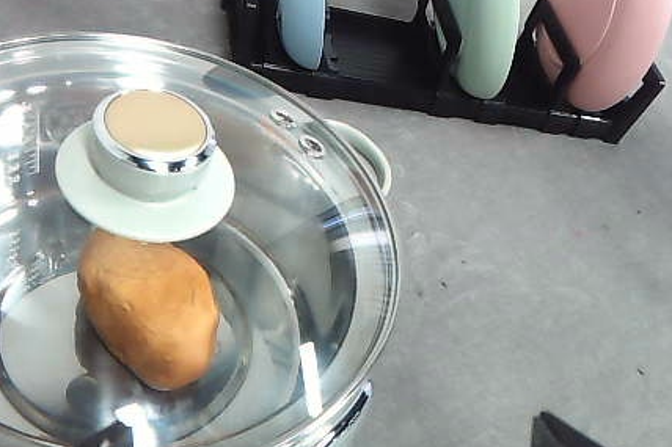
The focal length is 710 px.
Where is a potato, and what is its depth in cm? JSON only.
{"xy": [151, 305], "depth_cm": 33.7}
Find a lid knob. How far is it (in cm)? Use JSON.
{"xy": [143, 171], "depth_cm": 26.7}
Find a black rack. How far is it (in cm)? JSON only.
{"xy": [380, 60], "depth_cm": 69.3}
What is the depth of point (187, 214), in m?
0.28
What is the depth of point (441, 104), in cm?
67.3
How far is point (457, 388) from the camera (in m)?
0.49
